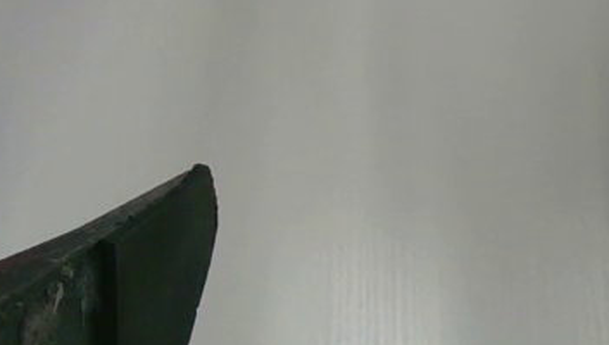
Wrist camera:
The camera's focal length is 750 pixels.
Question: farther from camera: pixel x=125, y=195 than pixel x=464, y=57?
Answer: yep

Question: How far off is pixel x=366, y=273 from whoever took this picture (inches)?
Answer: 14.1

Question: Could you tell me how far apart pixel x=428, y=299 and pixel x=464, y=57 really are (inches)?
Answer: 4.4

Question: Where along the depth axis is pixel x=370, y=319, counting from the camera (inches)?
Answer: 14.0

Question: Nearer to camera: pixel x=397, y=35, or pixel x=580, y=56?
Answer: pixel x=580, y=56

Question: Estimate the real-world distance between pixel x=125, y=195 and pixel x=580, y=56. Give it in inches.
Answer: 10.7

